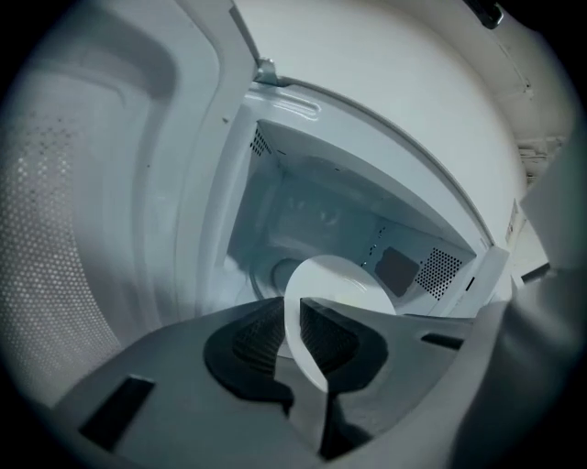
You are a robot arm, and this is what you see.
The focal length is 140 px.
- how far away is the surface at 283,180 from the camera in this shot
Answer in a sentence.
- Relative to the camera, the surface at 283,180 sits at a depth of 32.3 centimetres.
- Which would the camera see as farther away: the surface at 243,263 or the surface at 354,214? Answer in a sentence.
- Comparing the surface at 243,263 with the surface at 354,214, the object at greater depth is the surface at 354,214.
- How far from the surface at 283,180 is the surface at 243,263? Answer in a sentence.
- Measured point to point, the surface at 243,263 and the surface at 283,180 are 21.3 centimetres apart.
- Distance from camera: which is greater, the surface at 279,227 or the surface at 276,184? Answer in a sentence.
- Checking the surface at 279,227 against the surface at 276,184, the farther from the camera turns out to be the surface at 279,227.
- Looking at this photo, is the surface at 337,122 or the surface at 354,289 farther from where the picture was taken? Answer in a sentence.
- Between the surface at 337,122 and the surface at 354,289, the more distant from the lens is the surface at 354,289.
